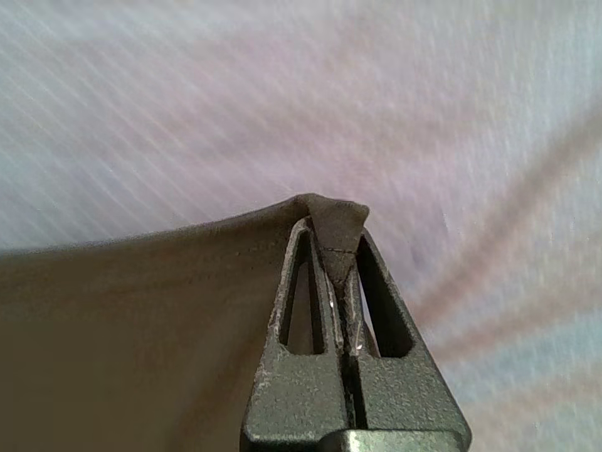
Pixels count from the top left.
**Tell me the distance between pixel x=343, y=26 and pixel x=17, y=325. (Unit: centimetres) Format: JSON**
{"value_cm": 17.8}

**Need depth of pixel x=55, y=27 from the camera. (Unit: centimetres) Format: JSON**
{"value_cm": 16.3}

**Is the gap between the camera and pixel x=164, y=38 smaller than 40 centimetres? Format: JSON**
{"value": true}

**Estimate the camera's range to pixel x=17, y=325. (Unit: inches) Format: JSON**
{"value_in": 6.4}

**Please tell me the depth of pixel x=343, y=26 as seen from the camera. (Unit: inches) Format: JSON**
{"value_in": 6.2}

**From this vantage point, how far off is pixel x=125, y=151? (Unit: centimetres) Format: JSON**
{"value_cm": 16.6}

